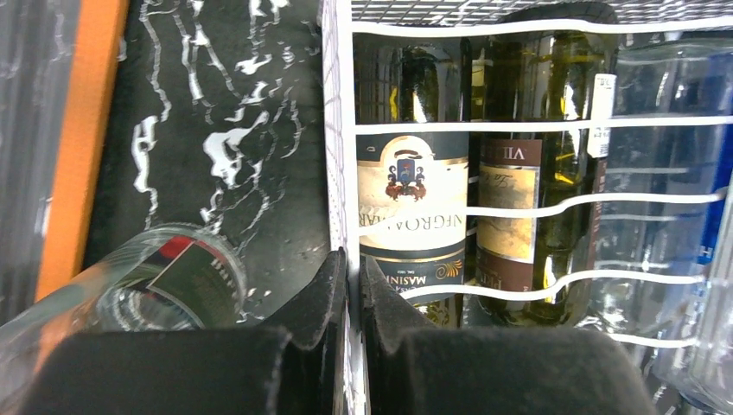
Estimate depth: the surface at (573,202). [centimetres]

roughly 22.0 centimetres

Estimate depth: the dark wine bottle at pixel (414,199). [centimetres]

roughly 20.6 centimetres

Estimate depth: the surface at (279,176). [centimetres]

roughly 26.9 centimetres

Estimate depth: the surface at (506,213). [centimetres]

roughly 22.7 centimetres

Estimate depth: the surface at (538,320). [centimetres]

roughly 23.9 centimetres

Estimate depth: the surface at (203,197). [centimetres]

roughly 26.5 centimetres

How much distance separates the camera from the surface at (302,152) (centimetres)?

roughly 26.7 centimetres

